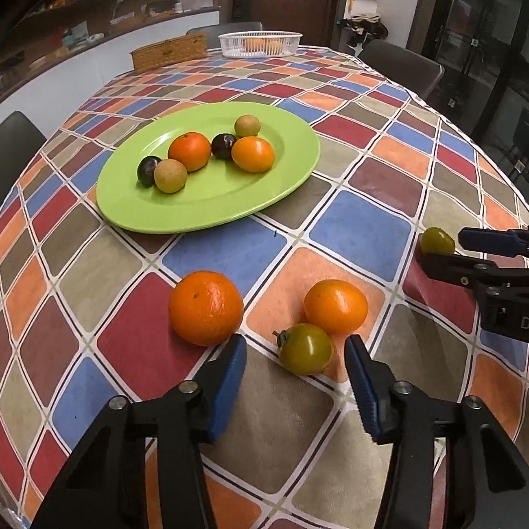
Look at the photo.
(1) Teleop here, how wide is the green tomato at (305,346) so I can set the jaws, in centimetres?
Solution: 2.7 cm
(2) Quick one: the orange at (206,304) or the green plate, which is farther out from the camera?
A. the green plate
B. the orange
Solution: A. the green plate
(3) Can you estimate how far the green plate at (219,193) is from the orange at (206,304)?
A. 6.2 cm
B. 3.5 cm
C. 2.0 cm
D. 11.0 cm
Solution: D. 11.0 cm
